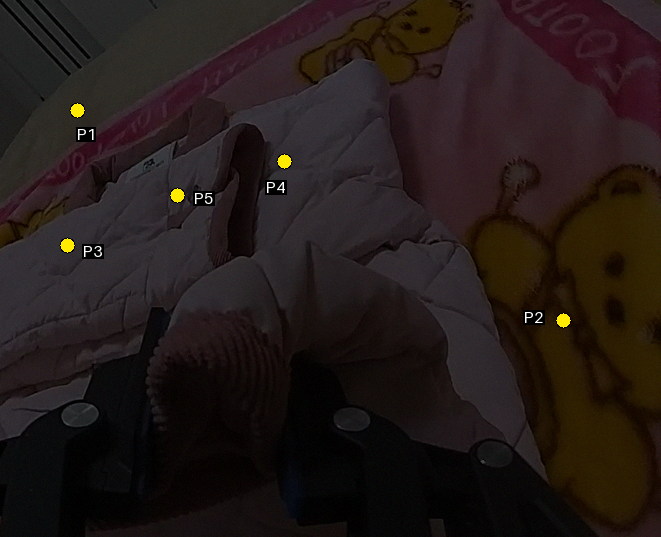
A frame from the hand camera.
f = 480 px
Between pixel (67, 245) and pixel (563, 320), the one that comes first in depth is pixel (563, 320).
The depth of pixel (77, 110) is 41.6 inches.
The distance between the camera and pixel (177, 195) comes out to 13.9 inches.
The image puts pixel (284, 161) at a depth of 13.2 inches.
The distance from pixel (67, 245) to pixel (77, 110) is 35.0 inches.
